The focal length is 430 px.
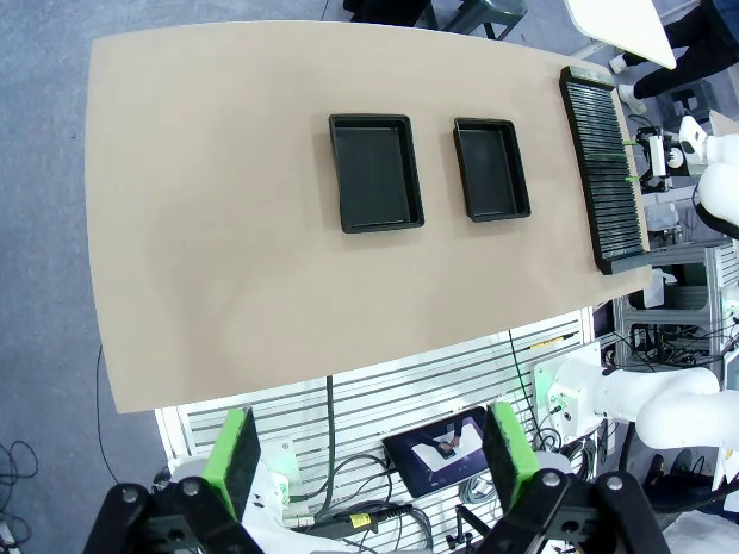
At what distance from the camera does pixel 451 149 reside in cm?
74.2

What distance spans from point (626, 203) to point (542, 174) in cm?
26.7

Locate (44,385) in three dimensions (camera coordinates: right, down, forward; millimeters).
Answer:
(-1133, 374, 1157)

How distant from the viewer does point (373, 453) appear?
2.679ft

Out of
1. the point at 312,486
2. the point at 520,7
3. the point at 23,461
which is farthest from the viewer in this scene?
the point at 520,7

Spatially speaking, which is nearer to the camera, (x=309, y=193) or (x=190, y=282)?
(x=190, y=282)

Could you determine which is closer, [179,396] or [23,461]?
[179,396]

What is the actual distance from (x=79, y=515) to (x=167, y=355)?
127.0cm

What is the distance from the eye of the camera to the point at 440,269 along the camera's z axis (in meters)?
0.725

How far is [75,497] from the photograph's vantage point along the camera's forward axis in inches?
45.99

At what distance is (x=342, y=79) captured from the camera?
0.672 metres

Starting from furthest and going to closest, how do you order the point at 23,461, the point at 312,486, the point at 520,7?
the point at 520,7
the point at 23,461
the point at 312,486

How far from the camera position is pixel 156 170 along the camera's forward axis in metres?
0.565

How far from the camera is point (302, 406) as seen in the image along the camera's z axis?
0.761 metres

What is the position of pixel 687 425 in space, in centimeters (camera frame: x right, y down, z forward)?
(56.3, 26.2, 57.9)

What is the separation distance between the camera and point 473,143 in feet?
2.483

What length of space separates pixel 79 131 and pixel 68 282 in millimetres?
531

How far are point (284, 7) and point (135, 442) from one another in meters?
1.770

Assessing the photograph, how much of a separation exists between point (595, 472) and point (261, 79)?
1319 millimetres

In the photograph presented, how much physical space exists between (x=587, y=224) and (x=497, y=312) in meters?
0.320

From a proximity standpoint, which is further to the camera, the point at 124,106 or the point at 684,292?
the point at 684,292

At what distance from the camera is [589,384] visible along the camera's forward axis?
0.884m

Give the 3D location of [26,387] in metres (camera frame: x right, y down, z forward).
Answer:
(-1.210, 0.386, 1.130)
